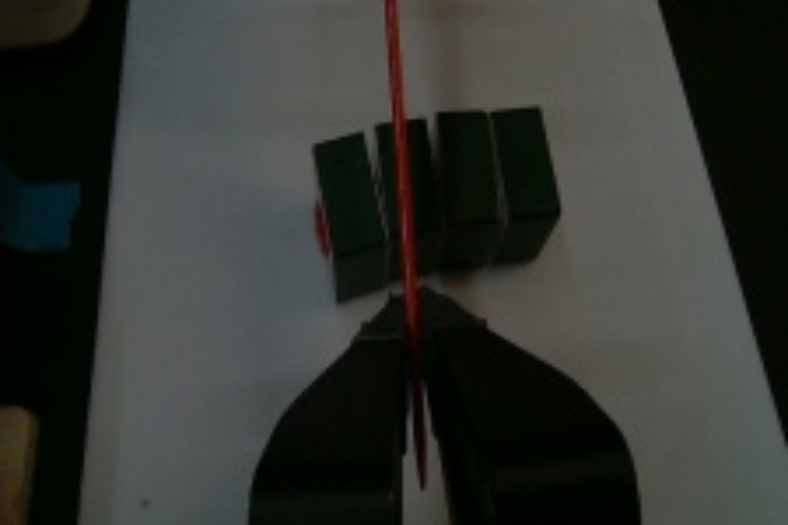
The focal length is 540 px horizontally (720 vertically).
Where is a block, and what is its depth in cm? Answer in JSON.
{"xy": [358, 239], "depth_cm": 18.4}
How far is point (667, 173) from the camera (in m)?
0.242
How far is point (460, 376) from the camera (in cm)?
9.3
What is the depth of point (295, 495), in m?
0.071
